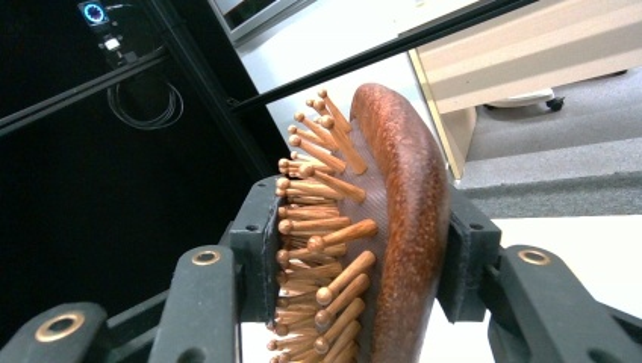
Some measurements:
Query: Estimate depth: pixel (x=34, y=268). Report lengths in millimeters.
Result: 1000
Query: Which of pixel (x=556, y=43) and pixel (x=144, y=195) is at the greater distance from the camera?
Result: pixel (x=144, y=195)
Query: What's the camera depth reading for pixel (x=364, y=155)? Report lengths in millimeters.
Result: 95
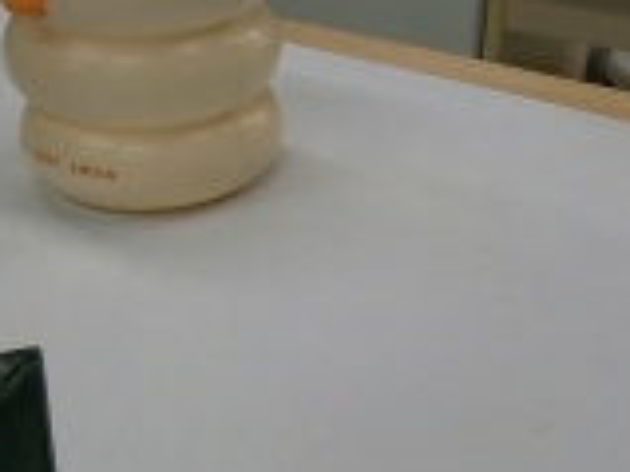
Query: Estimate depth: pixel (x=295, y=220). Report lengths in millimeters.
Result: 327
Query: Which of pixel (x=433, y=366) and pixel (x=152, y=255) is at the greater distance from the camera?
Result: pixel (x=152, y=255)
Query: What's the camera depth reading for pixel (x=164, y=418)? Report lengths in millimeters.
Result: 230
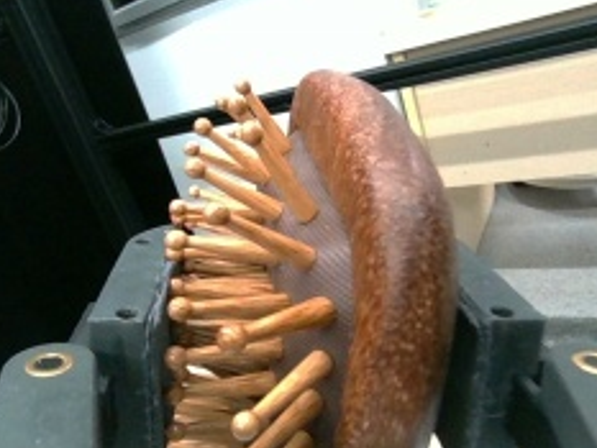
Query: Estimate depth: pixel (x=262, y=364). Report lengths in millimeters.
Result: 88
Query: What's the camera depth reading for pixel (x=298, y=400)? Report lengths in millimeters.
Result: 80
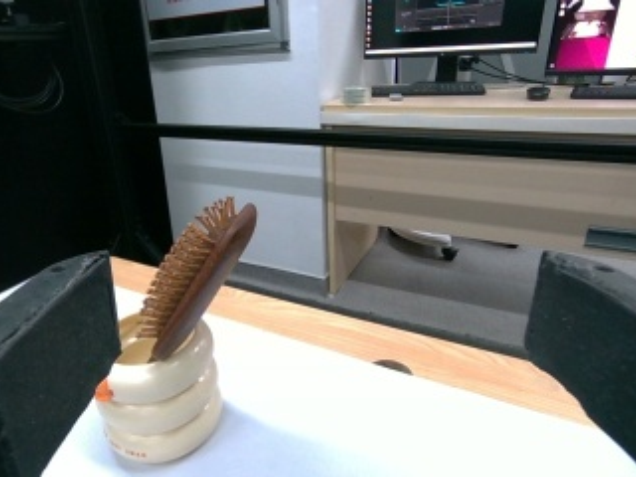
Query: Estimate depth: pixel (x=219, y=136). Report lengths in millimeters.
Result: 1273
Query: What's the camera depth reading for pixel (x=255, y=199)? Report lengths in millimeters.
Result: 1677
